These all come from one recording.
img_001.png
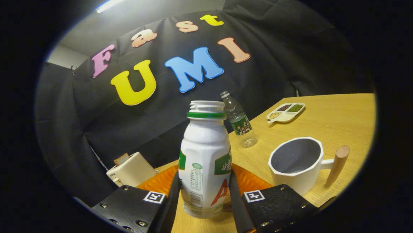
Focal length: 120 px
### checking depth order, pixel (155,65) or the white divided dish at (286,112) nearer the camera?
Closer: the white divided dish at (286,112)

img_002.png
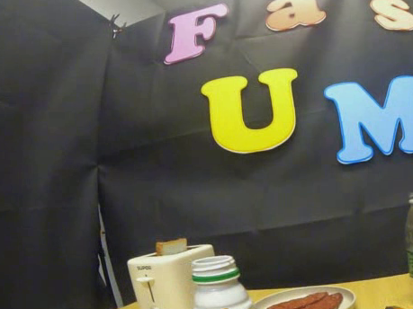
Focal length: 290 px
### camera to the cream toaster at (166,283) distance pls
Roughly 46.2 cm from the viewpoint.

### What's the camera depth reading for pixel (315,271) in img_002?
Estimated at 75.2 cm.

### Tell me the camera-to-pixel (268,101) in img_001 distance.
I'd say 85.7 cm.

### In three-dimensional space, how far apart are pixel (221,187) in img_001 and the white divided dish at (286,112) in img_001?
Just about 43.9 cm.

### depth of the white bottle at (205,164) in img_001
The depth is 9.2 cm.

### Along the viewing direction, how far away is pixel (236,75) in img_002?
I'd say 105.1 cm.

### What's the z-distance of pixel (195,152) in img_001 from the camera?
Somewhere near 9.5 cm.

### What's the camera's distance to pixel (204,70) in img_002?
It's roughly 110.8 cm from the lens.

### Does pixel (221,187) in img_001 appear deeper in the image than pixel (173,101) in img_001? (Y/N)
N

